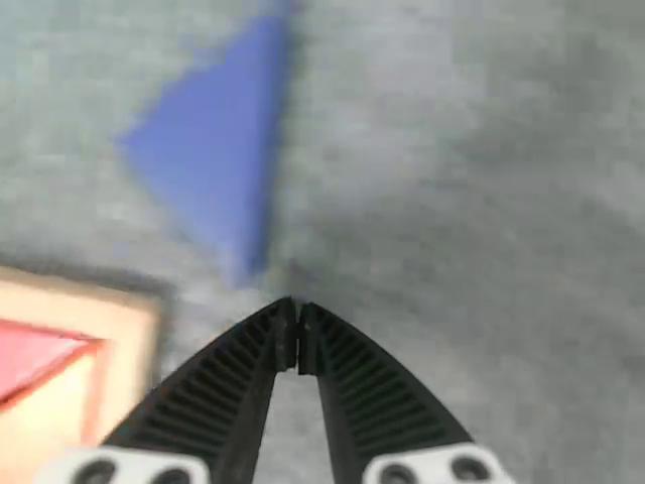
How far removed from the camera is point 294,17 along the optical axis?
116mm

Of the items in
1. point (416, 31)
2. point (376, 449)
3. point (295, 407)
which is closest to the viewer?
point (376, 449)

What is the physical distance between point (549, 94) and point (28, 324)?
148 millimetres

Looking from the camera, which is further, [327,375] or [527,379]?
[527,379]

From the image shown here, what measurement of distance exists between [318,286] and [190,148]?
51mm

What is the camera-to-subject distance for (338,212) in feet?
0.41

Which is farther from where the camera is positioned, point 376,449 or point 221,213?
point 221,213

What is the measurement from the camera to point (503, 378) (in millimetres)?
133

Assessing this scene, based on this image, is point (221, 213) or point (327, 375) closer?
point (327, 375)

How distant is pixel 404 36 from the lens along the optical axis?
0.12 metres

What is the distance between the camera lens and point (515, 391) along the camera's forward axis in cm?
13.4

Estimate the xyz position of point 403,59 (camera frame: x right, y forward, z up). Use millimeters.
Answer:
(22, 117, 45)

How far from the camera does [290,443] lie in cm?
13.8

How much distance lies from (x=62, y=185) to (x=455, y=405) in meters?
0.13

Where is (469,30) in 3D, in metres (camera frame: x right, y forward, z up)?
(0.038, 0.115, 0.052)

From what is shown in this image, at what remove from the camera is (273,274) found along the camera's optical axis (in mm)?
127

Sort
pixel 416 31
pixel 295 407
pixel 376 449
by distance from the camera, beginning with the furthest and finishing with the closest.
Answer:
pixel 295 407 > pixel 416 31 > pixel 376 449

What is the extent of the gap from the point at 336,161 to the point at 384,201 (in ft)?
0.06

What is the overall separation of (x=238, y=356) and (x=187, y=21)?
0.08 m

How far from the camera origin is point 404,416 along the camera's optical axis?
0.09 meters

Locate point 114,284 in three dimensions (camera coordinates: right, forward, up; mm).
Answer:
(-56, 127, -13)

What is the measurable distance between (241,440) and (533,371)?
0.09m

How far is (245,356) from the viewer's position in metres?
0.10
